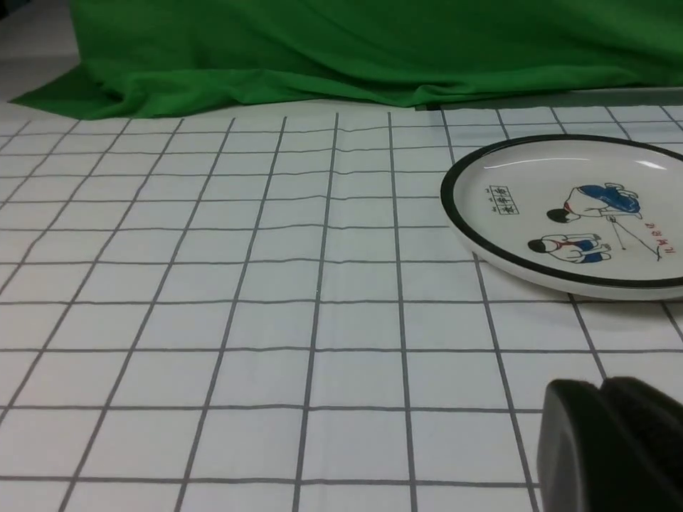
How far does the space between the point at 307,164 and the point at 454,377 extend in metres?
0.246

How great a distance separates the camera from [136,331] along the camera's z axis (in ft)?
1.121

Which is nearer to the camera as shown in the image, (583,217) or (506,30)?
(583,217)

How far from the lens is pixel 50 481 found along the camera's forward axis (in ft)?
0.871

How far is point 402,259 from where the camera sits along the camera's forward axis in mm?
389

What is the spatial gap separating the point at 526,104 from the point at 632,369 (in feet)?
1.090

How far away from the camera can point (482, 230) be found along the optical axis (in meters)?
0.400

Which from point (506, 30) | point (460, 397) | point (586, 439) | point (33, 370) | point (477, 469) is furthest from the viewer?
point (506, 30)

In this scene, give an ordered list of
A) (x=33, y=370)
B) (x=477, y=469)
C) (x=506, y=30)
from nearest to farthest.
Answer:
(x=477, y=469) < (x=33, y=370) < (x=506, y=30)

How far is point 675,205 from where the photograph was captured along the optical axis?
1.361 ft

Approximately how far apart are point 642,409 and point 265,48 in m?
0.556

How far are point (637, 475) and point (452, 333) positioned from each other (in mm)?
246

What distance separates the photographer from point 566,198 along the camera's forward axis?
0.431 meters

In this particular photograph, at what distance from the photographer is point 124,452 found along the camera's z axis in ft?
0.906

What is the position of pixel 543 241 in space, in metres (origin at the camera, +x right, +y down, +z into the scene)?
(0.122, -0.009, 0.388)

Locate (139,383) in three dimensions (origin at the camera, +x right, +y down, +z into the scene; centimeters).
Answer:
(-9.7, 6.2, 31.0)

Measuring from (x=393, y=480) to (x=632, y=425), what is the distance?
0.576ft

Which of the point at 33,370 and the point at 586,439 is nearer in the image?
the point at 586,439

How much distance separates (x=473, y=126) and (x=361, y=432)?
339 millimetres

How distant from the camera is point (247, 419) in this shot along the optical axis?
0.946 ft

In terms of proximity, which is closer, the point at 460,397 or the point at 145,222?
the point at 460,397

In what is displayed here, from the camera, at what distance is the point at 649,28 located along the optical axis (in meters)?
0.584

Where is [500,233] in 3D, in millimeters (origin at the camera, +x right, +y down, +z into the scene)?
(98, -14, 397)
